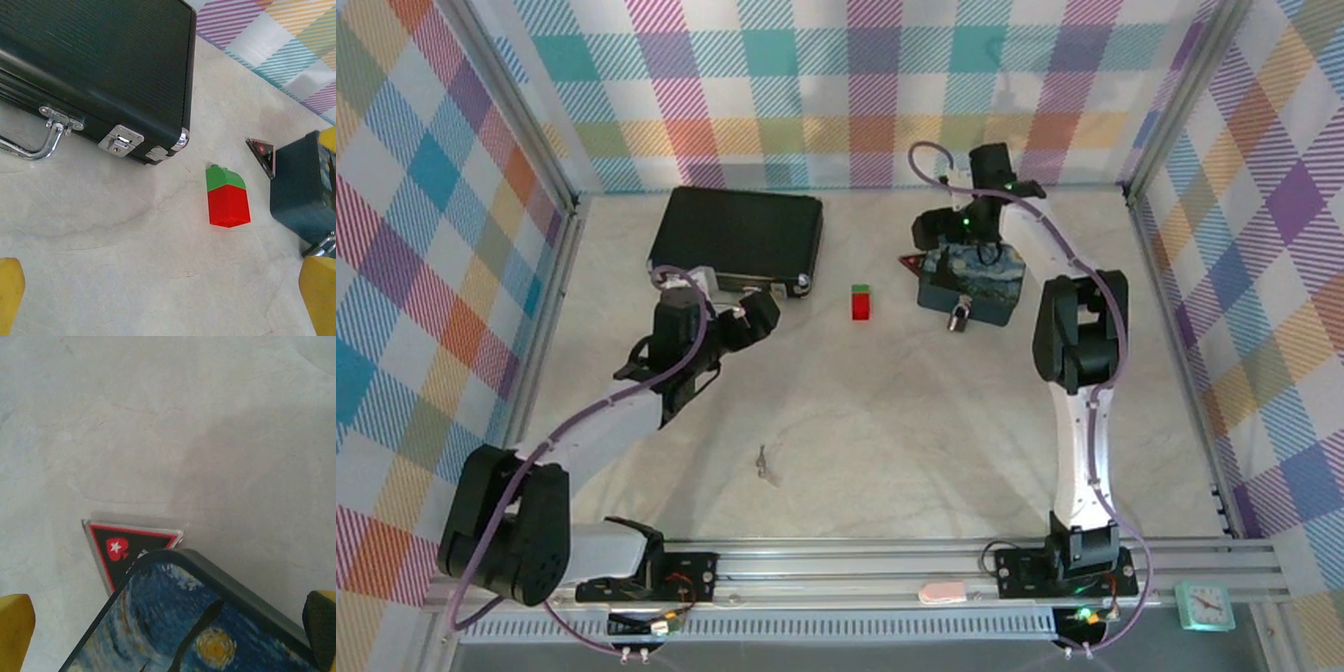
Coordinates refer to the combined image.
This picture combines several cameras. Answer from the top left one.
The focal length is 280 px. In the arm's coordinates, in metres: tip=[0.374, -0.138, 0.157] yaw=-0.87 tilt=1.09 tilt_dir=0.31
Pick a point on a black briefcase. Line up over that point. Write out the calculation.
Black briefcase: at (79, 63)
Going straight down, the gripper lands at: (43, 298)
Error right in the image ≈ -0.023 m, ignoring height (the point only appears right of the landing spot because of the viewpoint)
Error up in the image ≈ 0.149 m
Image right, in the arm's axes = (cos(yaw), sin(yaw)) = (cos(-0.87), sin(-0.87)) = (0.645, -0.764)
Image up, in the arm's axes = (-sin(yaw), cos(yaw)) = (0.764, 0.645)
Move = error right * image right + error up * image up = -0.023 * (0.645, -0.764) + 0.149 * (0.764, 0.645) = (0.099, 0.114) m
New position = tip + move = (0.374, -0.138) + (0.099, 0.114) = (0.473, -0.024) m
Length of the move = sqrt(0.099^2 + 0.114^2) = 0.151 m
Lined up before the move (within 0.02 m)? 0.151 >= 0.02, so no
